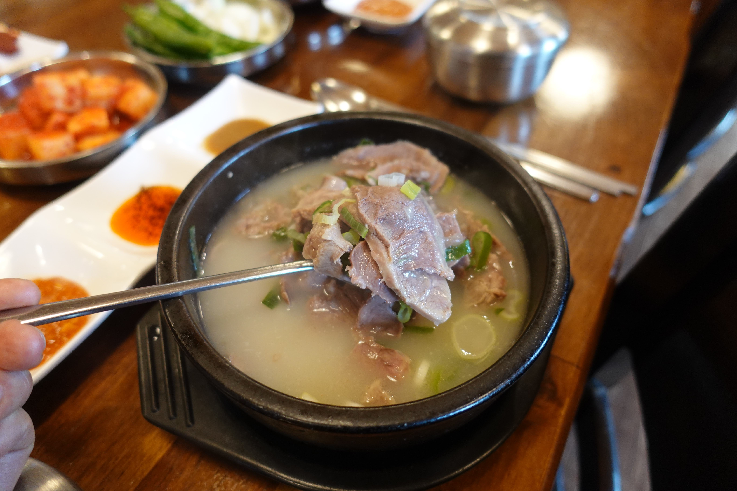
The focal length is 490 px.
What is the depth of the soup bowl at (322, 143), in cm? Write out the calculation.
Opposite edges: (156, 277), (569, 277)
True size parallel to the image plane ≈ 18.7 cm
Apparent size = 569 - 156 = 413 px
Depth = focal length × true size / apparent size = 490 × 18.7 / 413 = 22.2 cm
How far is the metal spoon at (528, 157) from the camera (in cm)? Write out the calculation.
Opposite edges: (311, 83), (631, 195)
True size parallel to the image plane ≈ 23.6 cm
Apparent size = √((631 - 311)² + (195 - 83)²) = 339 px
Depth = focal length × true size / apparent size = 490 × 23.6 / 339 = 34.1 cm
